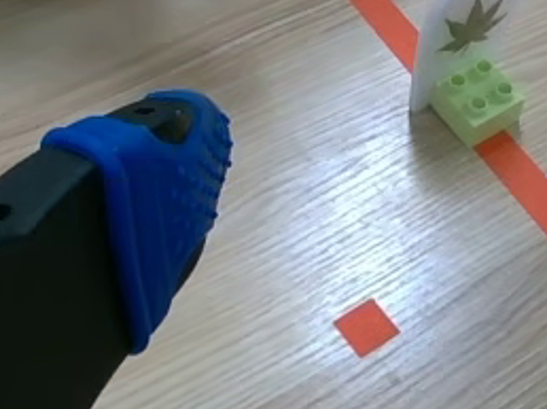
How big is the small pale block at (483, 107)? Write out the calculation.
Real span ≈ 3.7 cm
Opposite edges: (452, 73), (503, 130)
Span in the image = √((503 - 452)² + (130 - 73)²) = 76 px
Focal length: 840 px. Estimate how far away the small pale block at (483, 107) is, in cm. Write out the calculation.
Distance = focal length × real span / span in the image = 840 × 3.7 / 76 = 40.9 cm
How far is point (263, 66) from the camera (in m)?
0.436
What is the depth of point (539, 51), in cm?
44.6
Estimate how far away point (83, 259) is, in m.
0.098
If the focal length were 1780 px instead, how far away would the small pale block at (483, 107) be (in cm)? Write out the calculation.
Distance = focal length × real span / span in the image = 1780 × 3.7 / 76 = 86.7 cm
